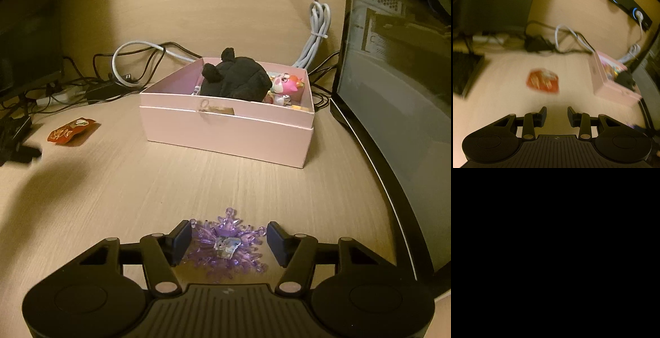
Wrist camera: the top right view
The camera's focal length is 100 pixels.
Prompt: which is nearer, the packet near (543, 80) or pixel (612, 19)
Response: Between pixel (612, 19) and the packet near (543, 80), the nearer to the camera turns out to be the packet near (543, 80).

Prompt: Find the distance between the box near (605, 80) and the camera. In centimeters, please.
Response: The box near (605, 80) sits 25.0cm from the camera.

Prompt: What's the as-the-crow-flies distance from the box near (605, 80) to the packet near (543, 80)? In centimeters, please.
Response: Measured in 3D, the distance from the box near (605, 80) to the packet near (543, 80) is 17.1cm.

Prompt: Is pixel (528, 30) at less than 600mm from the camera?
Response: Yep

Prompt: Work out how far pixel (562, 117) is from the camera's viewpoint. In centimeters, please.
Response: In camera coordinates, pixel (562, 117) has a depth of 21.0cm.

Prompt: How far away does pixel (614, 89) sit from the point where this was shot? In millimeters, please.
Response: In this image, the depth of pixel (614, 89) is roughly 255mm.

